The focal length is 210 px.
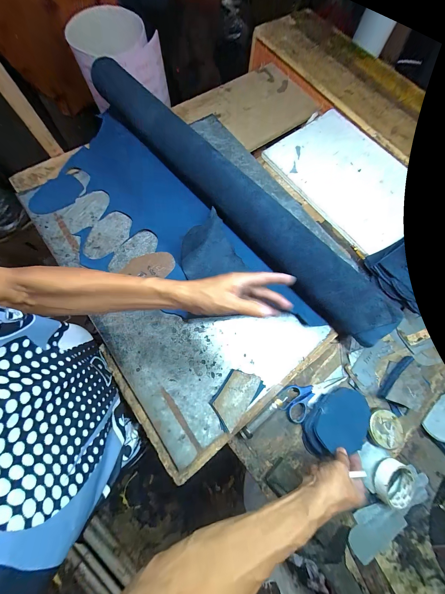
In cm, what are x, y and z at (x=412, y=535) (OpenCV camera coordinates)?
(39.4, 49.3, 43.2)

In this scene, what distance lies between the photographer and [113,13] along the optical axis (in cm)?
66.3

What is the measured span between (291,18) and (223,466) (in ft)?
6.464

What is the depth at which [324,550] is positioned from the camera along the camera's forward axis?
39.7 centimetres

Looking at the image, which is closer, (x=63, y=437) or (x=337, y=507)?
(x=63, y=437)

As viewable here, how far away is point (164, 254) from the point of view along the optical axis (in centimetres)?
51.7

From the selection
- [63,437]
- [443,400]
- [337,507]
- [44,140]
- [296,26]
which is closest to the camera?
[63,437]

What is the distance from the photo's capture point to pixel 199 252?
525mm

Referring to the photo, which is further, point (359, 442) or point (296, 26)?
point (296, 26)

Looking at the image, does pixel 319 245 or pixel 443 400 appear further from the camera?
pixel 443 400

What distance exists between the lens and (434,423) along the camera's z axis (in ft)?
1.572

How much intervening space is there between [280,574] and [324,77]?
1.446 meters

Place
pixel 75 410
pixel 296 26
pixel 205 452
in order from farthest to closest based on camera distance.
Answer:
pixel 296 26
pixel 205 452
pixel 75 410

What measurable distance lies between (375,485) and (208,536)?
1.222ft

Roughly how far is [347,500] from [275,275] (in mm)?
364

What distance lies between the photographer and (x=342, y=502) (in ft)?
1.040

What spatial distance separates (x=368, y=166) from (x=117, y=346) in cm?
86.2

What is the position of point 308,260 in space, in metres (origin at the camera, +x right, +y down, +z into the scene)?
(0.189, -0.079, 0.458)

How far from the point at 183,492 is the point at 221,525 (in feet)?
3.736

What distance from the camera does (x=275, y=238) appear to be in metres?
0.482

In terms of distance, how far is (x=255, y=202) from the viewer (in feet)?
1.623

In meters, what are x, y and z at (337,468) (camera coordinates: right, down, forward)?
(0.187, 0.278, 0.339)

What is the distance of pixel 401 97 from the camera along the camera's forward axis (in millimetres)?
634
